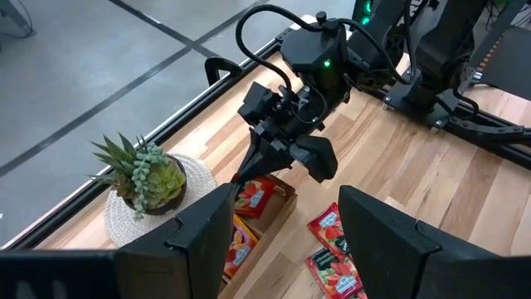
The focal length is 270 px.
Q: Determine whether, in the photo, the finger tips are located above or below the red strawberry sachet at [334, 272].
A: Above
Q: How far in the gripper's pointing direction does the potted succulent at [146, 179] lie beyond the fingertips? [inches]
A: 10.2 inches
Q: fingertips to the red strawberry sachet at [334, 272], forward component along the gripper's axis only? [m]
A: 0.216 metres
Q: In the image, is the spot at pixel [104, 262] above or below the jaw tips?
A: Below
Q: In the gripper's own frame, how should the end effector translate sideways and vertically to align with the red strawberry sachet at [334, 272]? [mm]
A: 89 millimetres right, 248 millimetres down
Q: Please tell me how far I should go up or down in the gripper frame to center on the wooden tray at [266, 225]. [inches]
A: 7.5 inches down
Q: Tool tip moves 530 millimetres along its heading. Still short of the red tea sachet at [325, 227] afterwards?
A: No
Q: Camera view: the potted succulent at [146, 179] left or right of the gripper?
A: Left
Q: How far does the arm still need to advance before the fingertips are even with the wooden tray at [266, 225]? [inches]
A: 9.9 inches
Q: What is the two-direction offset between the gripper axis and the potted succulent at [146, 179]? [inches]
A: 7.4 inches left, 4.6 inches down
